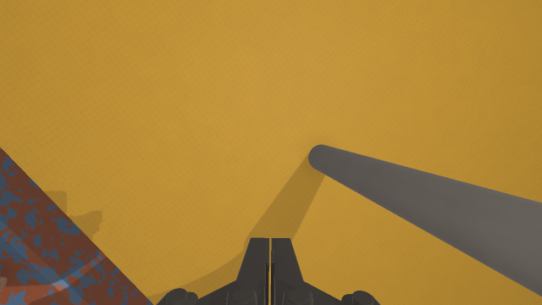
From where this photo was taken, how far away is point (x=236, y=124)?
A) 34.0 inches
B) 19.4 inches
A) 34.0 inches
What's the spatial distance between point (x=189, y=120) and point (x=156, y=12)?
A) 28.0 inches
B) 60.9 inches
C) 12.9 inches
C) 12.9 inches
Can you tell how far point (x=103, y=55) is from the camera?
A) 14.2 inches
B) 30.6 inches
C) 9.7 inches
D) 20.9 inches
B) 30.6 inches
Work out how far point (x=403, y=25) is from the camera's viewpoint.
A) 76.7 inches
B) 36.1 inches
B) 36.1 inches
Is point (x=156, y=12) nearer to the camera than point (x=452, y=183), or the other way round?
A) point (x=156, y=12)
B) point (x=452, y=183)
B) point (x=452, y=183)
